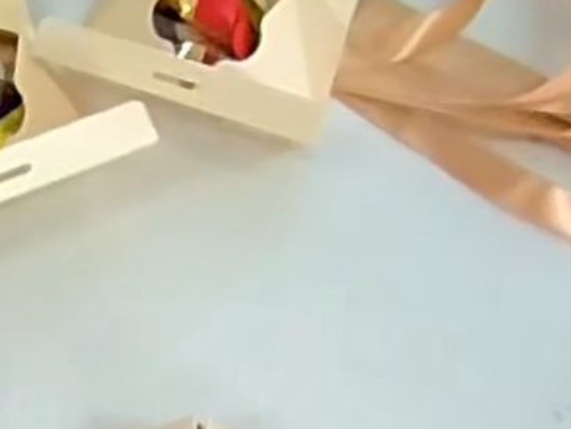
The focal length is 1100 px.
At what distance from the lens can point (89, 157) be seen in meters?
0.426

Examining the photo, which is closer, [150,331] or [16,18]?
[150,331]

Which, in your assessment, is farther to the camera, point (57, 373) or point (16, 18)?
point (16, 18)

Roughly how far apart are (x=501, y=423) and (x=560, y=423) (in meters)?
0.025

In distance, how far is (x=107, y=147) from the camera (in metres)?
0.429

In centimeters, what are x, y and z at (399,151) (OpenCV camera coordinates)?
(5.3, -3.0, 52.9)

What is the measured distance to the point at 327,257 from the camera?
49.2cm

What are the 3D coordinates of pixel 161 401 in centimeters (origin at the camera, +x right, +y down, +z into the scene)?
(-5.0, 7.5, 44.5)

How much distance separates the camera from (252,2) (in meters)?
0.506

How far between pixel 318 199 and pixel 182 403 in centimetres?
11.5

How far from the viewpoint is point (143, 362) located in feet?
1.485

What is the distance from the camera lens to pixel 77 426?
433 millimetres

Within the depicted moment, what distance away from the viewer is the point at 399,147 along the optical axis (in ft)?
1.739

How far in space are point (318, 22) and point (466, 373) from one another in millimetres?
192

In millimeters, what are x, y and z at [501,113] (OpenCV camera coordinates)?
(104, -49, 551)

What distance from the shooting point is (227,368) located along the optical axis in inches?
18.11

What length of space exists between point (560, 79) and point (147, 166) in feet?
0.670

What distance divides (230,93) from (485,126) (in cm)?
14.5

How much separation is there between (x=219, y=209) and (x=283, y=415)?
0.317 ft

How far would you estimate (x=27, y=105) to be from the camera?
1.513ft
